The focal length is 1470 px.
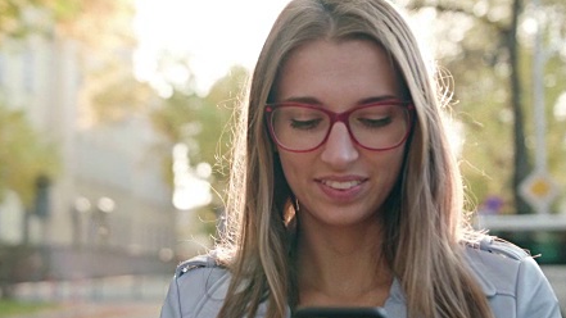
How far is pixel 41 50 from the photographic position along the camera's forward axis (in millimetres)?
65031

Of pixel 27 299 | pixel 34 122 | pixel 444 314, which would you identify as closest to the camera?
pixel 444 314

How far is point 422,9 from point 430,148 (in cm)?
2684

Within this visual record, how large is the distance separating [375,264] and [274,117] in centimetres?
32

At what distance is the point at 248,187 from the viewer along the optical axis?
2672mm

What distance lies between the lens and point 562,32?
32566 mm

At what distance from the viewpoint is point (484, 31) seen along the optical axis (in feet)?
99.7

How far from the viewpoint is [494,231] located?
21838 millimetres

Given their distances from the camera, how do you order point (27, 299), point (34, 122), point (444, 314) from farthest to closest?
point (34, 122) > point (27, 299) > point (444, 314)

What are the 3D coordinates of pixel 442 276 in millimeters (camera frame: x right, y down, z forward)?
(268, 198, 2488)

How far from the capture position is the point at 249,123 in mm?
2663

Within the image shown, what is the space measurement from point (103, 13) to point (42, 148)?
82.8 feet

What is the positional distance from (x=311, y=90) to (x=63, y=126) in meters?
67.0

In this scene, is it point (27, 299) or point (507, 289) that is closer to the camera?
point (507, 289)

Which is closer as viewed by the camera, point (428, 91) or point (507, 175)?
point (428, 91)

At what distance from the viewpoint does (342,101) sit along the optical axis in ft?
8.15

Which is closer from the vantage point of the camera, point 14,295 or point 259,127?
point 259,127

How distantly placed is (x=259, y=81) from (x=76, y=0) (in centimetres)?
2087

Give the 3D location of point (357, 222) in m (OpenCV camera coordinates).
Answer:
(0.13, 0.11, 2.61)

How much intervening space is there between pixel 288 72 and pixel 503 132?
3410 cm

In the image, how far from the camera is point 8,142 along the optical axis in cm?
4966

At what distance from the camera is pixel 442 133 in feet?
8.42

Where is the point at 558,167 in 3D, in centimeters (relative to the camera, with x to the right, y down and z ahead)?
(772, 23, 4146)
